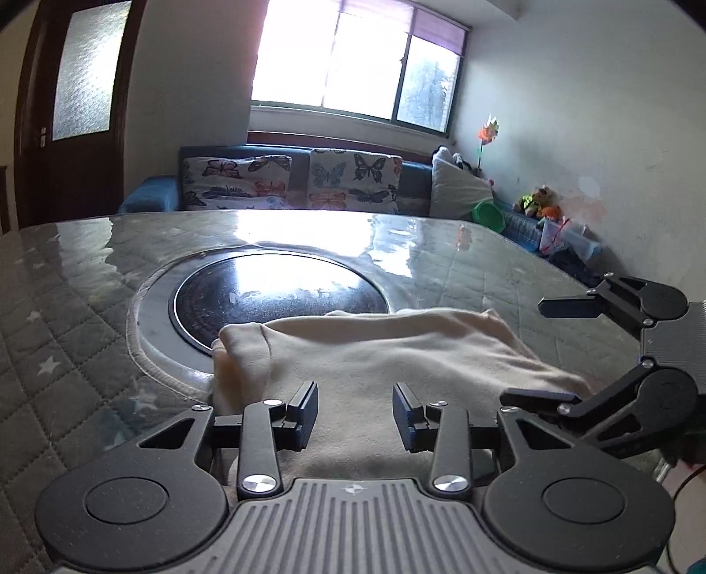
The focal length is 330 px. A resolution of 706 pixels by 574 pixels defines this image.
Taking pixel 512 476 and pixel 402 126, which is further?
pixel 402 126

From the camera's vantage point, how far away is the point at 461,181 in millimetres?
2189

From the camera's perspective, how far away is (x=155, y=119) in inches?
54.95

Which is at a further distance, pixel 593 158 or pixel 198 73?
pixel 593 158

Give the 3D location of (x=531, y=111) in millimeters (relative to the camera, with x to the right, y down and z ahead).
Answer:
(1432, -1624, 2046)

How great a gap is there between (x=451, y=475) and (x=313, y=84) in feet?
9.726

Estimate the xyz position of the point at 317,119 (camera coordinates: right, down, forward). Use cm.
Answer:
(-31.8, -155.0, 235.2)

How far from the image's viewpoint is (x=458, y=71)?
2.606m

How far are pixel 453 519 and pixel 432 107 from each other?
3510mm

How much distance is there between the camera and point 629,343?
0.390 meters

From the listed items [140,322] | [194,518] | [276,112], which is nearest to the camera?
[194,518]

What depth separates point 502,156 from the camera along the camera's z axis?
2.456m

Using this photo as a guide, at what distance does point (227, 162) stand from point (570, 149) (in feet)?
7.622

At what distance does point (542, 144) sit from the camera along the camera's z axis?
2.046 metres

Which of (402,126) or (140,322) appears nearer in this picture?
(140,322)

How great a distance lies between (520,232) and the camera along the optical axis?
7.089 ft

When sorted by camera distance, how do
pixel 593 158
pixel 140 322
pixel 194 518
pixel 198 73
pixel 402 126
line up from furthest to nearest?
pixel 402 126 → pixel 593 158 → pixel 198 73 → pixel 140 322 → pixel 194 518

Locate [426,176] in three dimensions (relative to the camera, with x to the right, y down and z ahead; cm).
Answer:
(49.5, -95.3, 218.7)

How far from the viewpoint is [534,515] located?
0.141 feet

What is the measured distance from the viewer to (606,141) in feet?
5.048

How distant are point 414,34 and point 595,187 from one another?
2.137m

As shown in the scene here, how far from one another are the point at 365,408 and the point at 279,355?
68 millimetres

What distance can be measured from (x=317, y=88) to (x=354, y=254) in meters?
2.577
